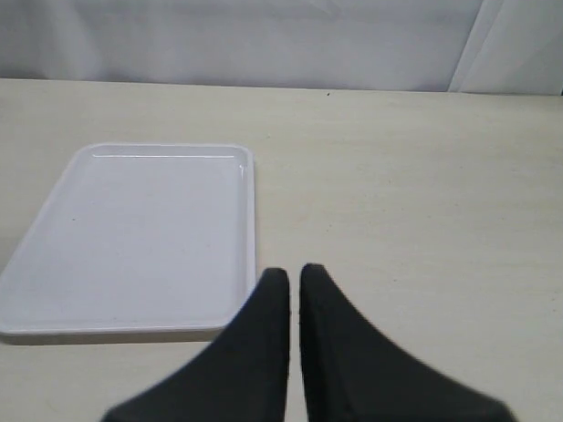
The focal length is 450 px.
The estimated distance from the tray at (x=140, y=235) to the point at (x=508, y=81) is 24.4 inches.
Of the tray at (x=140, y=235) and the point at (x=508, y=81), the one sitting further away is the point at (x=508, y=81).
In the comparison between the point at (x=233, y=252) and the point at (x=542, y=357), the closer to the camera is the point at (x=542, y=357).
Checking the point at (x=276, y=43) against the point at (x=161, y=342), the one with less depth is the point at (x=161, y=342).
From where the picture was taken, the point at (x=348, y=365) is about 2.7 inches away.
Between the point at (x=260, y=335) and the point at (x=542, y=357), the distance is 13.0 inches.
